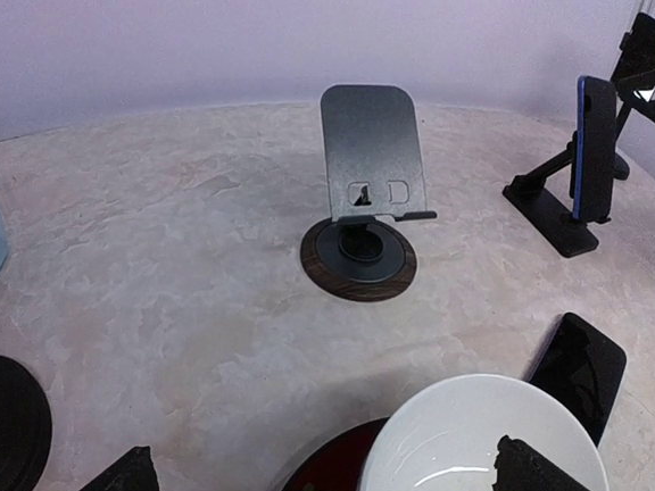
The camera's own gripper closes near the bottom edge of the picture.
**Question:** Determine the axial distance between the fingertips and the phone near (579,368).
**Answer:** Estimated 0.132 m.

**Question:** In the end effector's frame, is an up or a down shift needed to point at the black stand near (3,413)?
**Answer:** The gripper should go down.

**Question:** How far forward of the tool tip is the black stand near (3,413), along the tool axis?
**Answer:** Approximately 0.063 m.

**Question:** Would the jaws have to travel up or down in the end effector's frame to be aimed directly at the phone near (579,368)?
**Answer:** Shift down.

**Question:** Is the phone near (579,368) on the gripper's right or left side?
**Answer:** Pretty sure it's right.

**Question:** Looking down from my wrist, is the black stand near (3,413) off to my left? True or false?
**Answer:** True

